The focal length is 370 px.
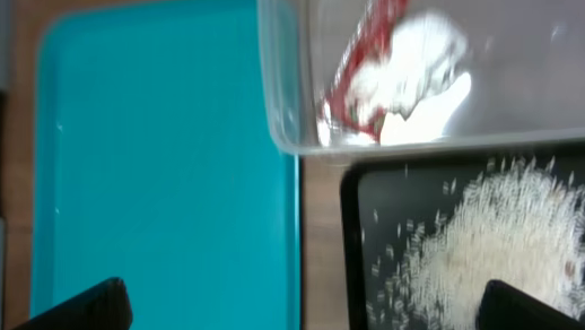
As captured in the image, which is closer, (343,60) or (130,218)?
(343,60)

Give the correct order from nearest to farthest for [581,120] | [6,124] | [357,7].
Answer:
[581,120] < [357,7] < [6,124]

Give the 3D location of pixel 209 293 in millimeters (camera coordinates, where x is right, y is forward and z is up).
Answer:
(-82, 365, -127)

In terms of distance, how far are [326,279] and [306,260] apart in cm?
2.5

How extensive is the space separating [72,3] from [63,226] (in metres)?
0.262

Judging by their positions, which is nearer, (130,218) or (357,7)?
(357,7)

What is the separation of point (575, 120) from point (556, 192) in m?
0.060

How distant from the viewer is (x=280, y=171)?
35.2 cm

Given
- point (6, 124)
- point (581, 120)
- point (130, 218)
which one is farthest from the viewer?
point (6, 124)

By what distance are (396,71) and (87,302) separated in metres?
0.273

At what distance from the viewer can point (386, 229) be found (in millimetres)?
321

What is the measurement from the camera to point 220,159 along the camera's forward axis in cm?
37.0

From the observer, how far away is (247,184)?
0.360 m

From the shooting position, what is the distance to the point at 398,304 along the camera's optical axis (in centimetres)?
31.5

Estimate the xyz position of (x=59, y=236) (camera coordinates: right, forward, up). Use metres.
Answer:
(-0.263, 0.419, -0.081)

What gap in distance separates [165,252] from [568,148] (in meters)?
0.379

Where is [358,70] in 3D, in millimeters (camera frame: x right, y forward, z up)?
(56, 307, 79)

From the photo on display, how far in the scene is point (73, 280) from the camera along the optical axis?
1.346 ft

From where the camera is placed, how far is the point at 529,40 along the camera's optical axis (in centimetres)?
29.7

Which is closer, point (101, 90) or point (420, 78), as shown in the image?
point (420, 78)

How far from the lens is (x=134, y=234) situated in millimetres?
392

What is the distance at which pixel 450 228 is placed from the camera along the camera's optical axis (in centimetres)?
30.6

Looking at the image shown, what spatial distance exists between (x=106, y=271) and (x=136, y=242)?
0.161ft
